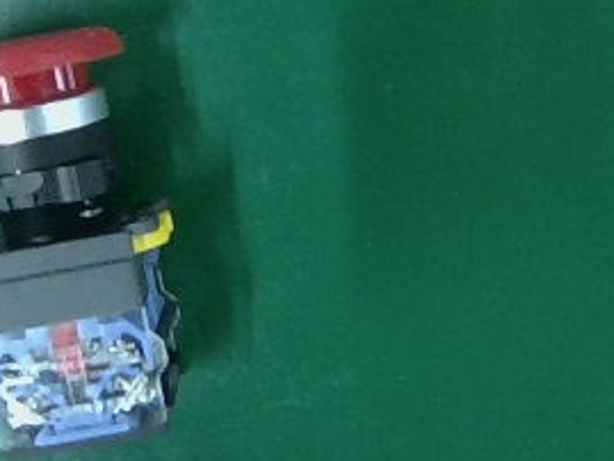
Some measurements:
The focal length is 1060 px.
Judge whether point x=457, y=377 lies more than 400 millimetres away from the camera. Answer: No.
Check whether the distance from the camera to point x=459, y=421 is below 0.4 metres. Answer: Yes.
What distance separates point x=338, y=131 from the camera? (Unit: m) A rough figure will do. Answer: ~0.22 metres.
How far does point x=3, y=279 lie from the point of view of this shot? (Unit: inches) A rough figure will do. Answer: ~8 inches.
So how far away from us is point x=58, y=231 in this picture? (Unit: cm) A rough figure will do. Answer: ~20 centimetres.
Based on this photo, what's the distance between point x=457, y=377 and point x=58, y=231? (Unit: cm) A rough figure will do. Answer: ~9 centimetres.
